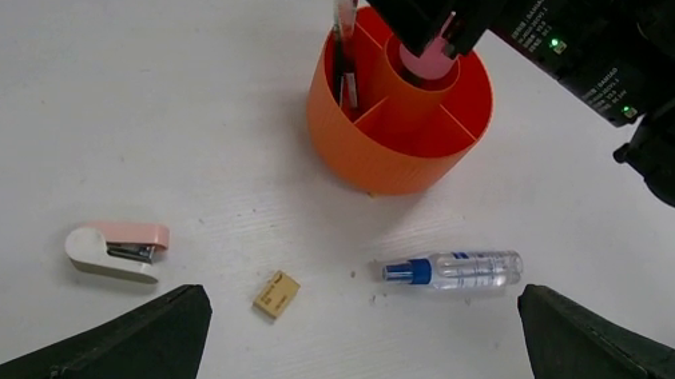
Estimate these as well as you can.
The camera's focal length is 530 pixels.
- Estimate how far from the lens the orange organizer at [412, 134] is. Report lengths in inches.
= 17.0
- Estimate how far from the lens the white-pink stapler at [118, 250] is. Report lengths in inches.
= 14.4
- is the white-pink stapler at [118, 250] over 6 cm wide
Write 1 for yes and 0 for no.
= 0
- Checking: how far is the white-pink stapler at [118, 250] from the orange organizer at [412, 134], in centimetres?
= 24.0
